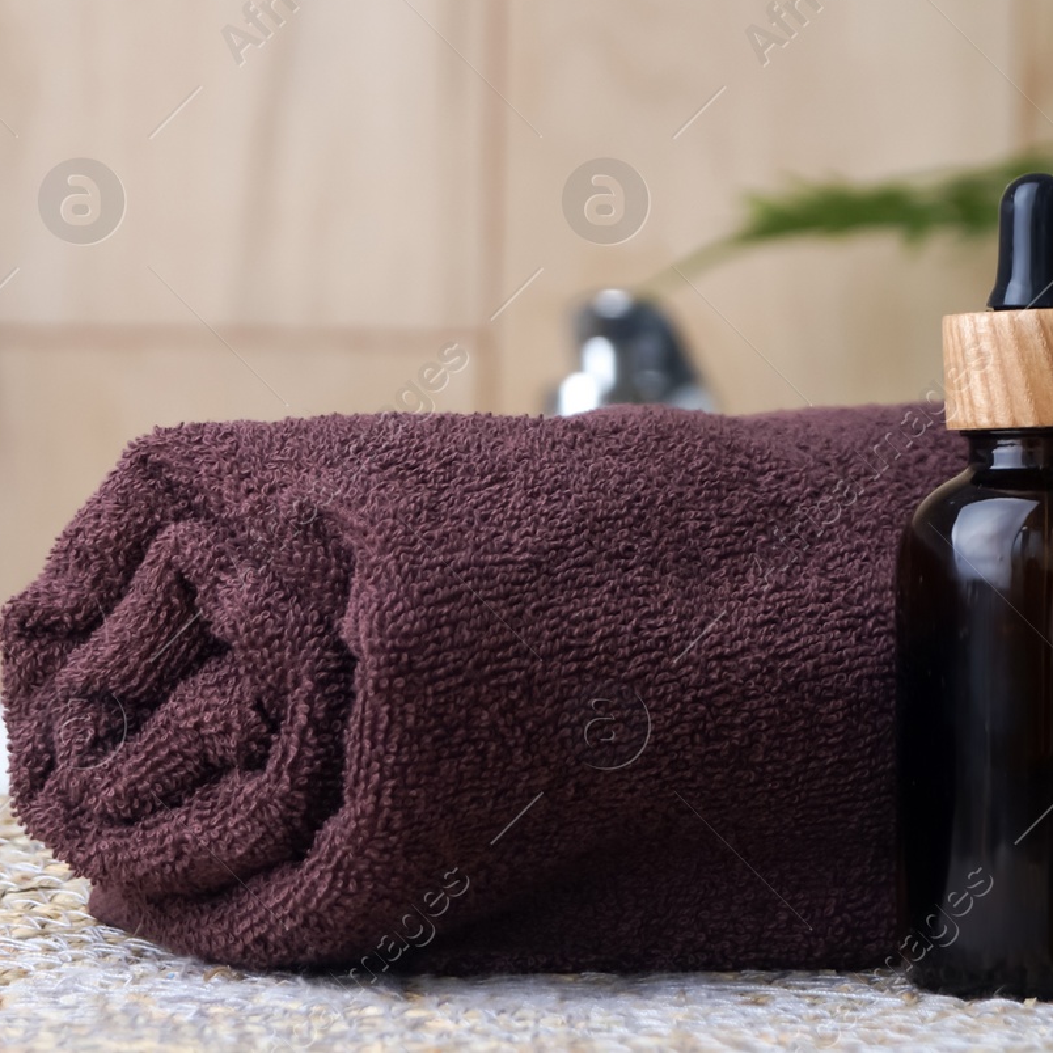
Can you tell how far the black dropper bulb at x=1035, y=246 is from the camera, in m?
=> 0.378m
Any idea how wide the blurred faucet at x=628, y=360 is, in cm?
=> 4.3cm
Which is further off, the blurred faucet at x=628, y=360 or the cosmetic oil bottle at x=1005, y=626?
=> the blurred faucet
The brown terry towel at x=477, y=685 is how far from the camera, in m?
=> 0.371m
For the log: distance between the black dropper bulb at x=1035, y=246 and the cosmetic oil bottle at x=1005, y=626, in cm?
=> 5.5cm
